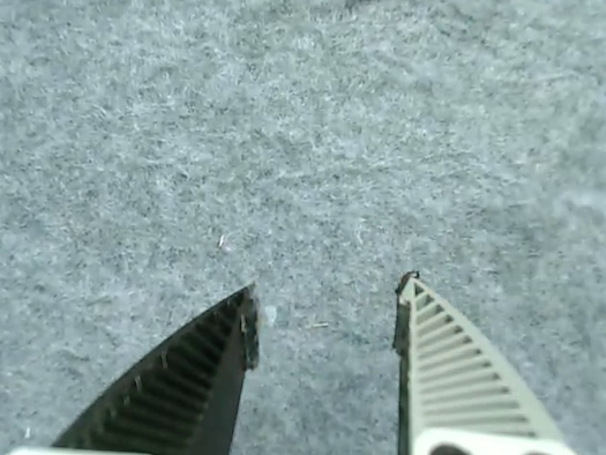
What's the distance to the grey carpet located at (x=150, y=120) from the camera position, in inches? Approx. 5.9 in.
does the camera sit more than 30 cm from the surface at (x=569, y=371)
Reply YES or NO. NO.
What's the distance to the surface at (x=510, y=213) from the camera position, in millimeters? Approx. 150 mm.
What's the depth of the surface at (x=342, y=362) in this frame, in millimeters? Approx. 153 mm.
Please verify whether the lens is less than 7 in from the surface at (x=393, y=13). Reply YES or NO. YES.
